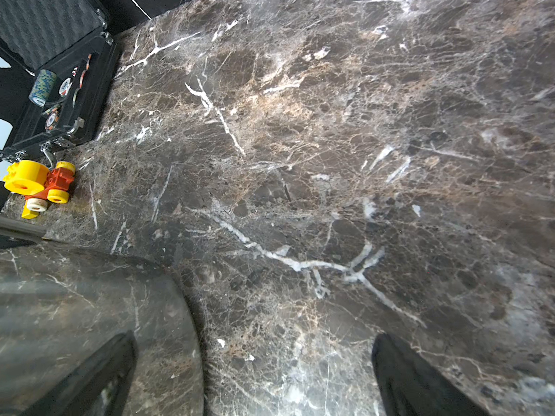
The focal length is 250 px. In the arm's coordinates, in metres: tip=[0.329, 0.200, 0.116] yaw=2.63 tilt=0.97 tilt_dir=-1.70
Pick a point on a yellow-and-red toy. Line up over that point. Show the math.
Yellow-and-red toy: at (37, 185)
Where the gripper would land: (320, 331)
Gap right in the picture ≈ -0.403 m
Gap up in the picture ≈ 0.180 m
Picture right, in the arm's axes = (cos(yaw), sin(yaw)) = (cos(2.63), sin(2.63)) = (-0.872, 0.490)
Picture up, in the arm's axes = (-sin(yaw), cos(yaw)) = (-0.490, -0.872)
Move = gap right × picture right + gap up × picture up = -0.403 × (-0.872, 0.490) + 0.180 × (-0.490, -0.872) = (0.263, -0.354) m
Target = tip + move = (0.329, 0.200) + (0.263, -0.354) = (0.592, -0.154) m
Length of the move = √(0.263² + (-0.354)²) = 0.441 m
Lined up before moving (within 0.02 m)? 0.441 ≥ 0.02, so no
